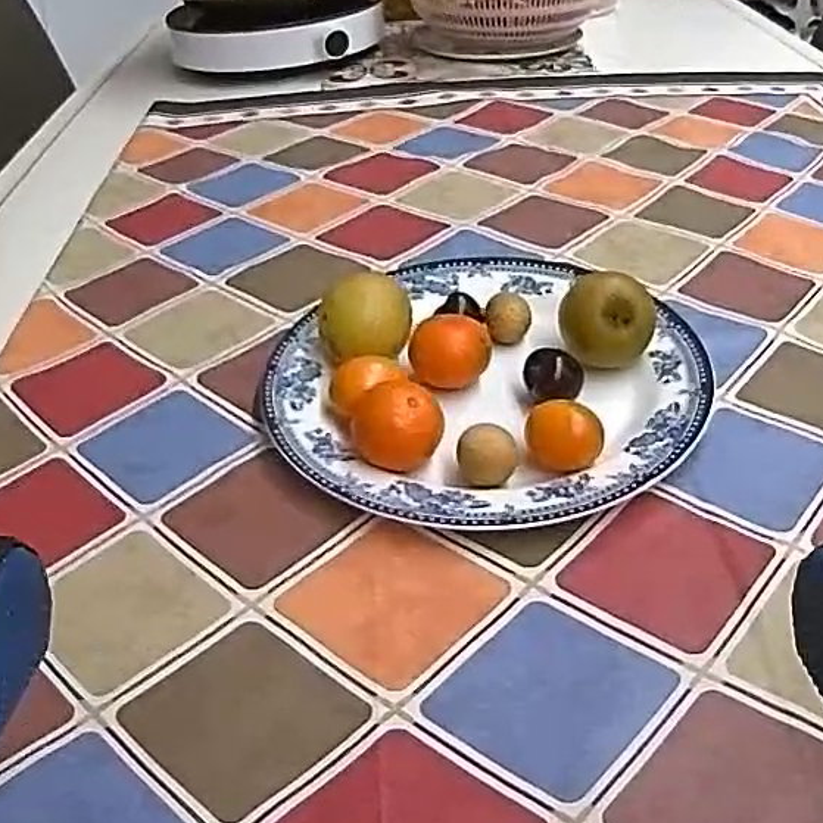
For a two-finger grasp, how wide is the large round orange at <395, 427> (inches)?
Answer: 1.6in
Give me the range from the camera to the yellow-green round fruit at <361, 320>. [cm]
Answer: 43.6cm
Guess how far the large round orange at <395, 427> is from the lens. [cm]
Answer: 37.9cm
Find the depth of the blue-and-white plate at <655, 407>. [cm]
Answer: 40.9cm
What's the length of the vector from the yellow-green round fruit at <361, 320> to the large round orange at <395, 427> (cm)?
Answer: 7.4cm
